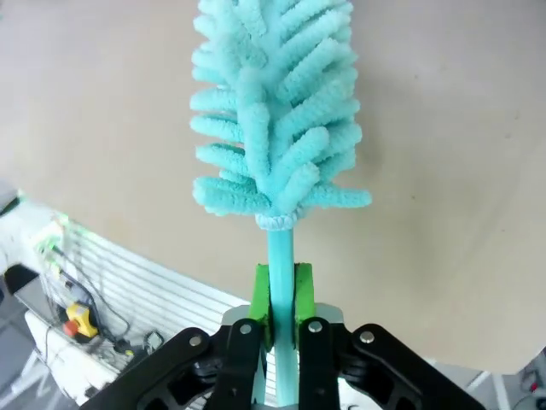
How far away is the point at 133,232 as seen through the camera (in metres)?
0.359

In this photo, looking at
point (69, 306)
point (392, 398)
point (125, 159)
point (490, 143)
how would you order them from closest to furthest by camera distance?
point (392, 398), point (490, 143), point (125, 159), point (69, 306)

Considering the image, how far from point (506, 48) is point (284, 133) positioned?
22.3 cm

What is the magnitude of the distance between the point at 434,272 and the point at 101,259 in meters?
0.652

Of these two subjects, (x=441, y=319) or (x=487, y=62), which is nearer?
(x=487, y=62)

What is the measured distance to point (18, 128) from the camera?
1.182 feet

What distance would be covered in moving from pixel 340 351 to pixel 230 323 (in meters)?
0.040

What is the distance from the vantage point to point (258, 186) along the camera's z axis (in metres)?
0.107

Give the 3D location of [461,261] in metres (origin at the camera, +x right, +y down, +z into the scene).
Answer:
(0.180, 0.048, 0.253)

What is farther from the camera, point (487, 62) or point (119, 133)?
point (119, 133)

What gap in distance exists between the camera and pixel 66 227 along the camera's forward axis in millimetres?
605

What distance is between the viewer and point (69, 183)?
363 mm

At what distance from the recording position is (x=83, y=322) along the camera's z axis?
67.6 centimetres

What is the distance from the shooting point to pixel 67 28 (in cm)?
26.8

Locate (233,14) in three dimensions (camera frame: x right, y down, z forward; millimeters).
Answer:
(-14, -69, 91)

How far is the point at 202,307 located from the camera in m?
0.578

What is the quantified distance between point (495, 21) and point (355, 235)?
0.229 metres

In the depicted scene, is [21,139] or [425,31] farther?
[21,139]

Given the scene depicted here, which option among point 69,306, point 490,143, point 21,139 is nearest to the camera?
point 490,143

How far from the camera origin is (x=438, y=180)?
0.764 ft

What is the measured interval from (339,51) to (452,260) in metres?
0.242

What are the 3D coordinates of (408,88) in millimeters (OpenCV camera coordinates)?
(106, -96, 211)

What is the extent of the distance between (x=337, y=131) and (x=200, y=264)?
0.279m
